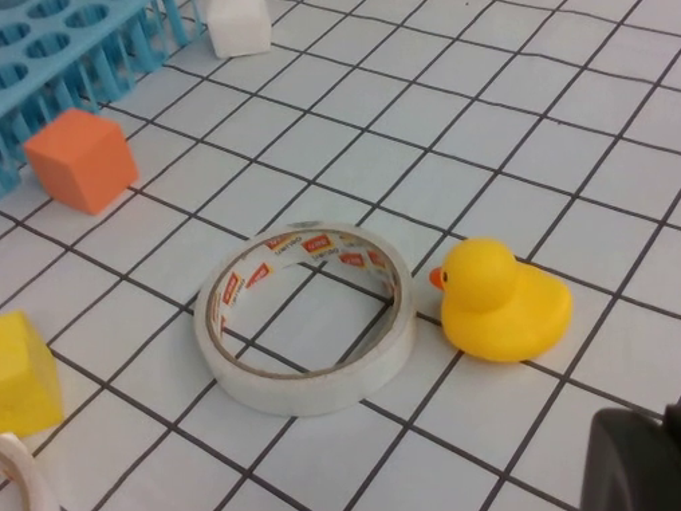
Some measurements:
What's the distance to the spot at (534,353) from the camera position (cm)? 31.1
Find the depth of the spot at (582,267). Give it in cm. 35.3
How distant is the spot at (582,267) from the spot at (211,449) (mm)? 173
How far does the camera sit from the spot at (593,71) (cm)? 45.7
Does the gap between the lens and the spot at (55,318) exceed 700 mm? nope
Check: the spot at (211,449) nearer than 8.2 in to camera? nope
